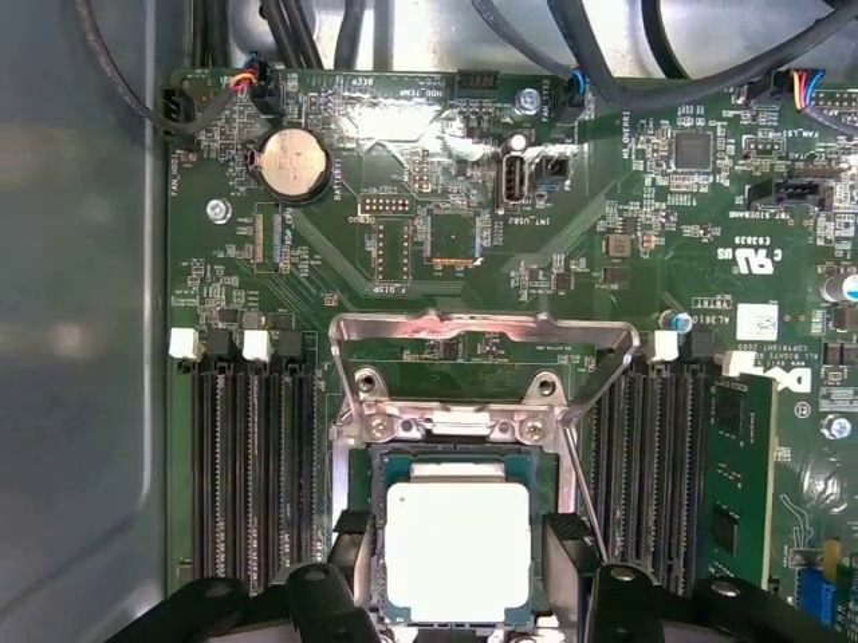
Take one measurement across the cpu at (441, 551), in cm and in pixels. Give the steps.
Physical span ≈ 4.3 cm
Endpoints: (385, 551), (530, 551)
Span in the image = 530 − 385 = 145 px
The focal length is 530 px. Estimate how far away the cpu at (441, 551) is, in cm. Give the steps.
Depth = focal length × physical span / span in the image = 530 × 4.3 / 145 = 15.7 cm
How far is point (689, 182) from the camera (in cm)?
16.5
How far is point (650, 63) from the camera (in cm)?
17.5
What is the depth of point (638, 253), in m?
0.166
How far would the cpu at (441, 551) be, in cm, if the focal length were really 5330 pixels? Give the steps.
Depth = focal length × physical span / span in the image = 5330 × 4.3 / 145 = 158.1 cm
